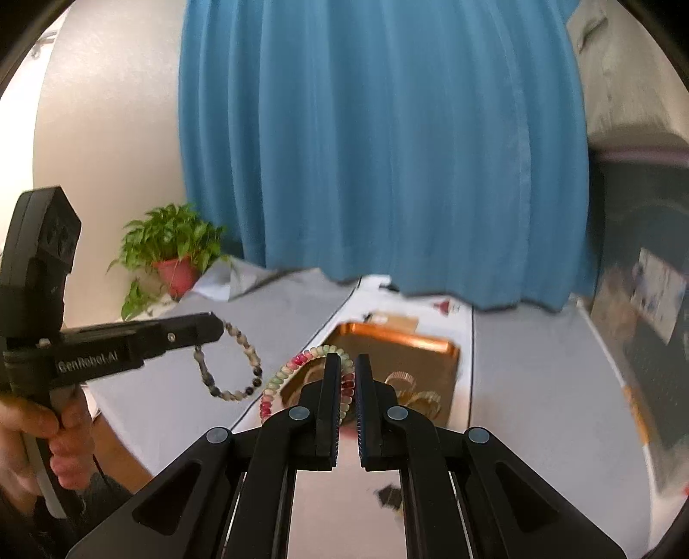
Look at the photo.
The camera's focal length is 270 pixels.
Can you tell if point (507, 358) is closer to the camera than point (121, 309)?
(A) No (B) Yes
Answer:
(B)
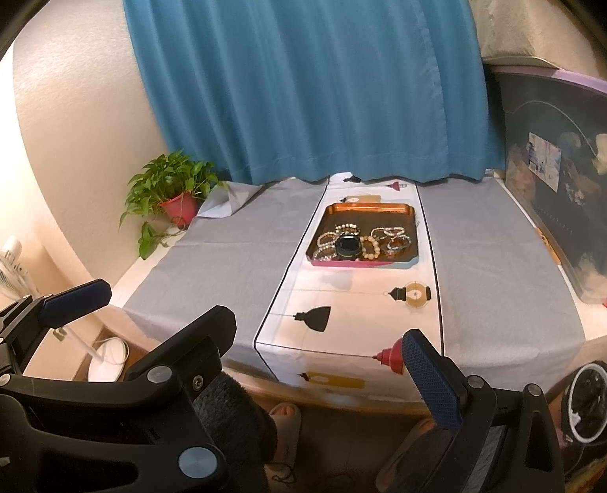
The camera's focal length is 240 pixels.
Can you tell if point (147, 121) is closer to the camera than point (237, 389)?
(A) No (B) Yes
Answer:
(A)
